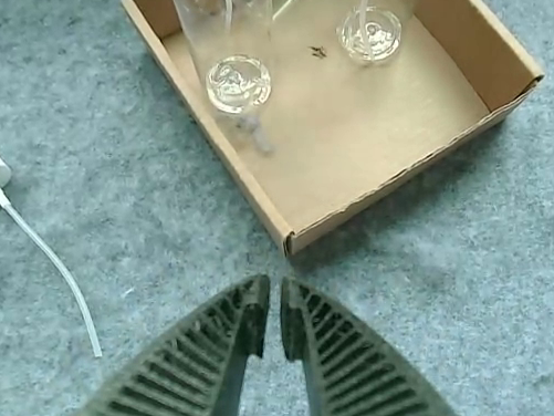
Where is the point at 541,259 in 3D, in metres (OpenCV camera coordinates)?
(0.136, 0.026, 0.249)

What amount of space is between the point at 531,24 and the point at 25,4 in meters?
0.301

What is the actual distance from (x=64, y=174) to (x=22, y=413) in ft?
0.384

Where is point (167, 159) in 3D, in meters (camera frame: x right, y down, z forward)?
(-0.059, -0.026, 0.272)

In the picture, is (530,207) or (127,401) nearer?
(127,401)

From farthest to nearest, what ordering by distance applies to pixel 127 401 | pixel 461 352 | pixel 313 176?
pixel 313 176 > pixel 461 352 > pixel 127 401

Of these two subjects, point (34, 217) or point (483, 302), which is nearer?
point (483, 302)

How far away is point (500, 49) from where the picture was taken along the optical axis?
24.4 centimetres

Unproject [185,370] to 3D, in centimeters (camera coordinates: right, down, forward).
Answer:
(-1.7, 3.0, 9.5)

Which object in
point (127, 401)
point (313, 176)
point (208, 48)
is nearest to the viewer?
point (127, 401)

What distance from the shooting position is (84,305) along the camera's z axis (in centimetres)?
24.7

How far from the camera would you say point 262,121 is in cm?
27.4

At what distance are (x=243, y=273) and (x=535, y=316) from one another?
147mm

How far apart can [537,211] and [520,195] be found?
0.012m

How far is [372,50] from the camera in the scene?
283 millimetres

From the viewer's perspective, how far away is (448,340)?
0.789ft

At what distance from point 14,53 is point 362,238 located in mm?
223

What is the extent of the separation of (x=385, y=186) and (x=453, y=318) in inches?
2.97

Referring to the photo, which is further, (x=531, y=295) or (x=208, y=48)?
(x=531, y=295)

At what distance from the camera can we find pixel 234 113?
27.2cm

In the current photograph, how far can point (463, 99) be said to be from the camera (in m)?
0.273

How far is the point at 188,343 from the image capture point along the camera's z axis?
0.100m

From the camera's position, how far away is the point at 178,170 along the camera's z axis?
10.64 inches
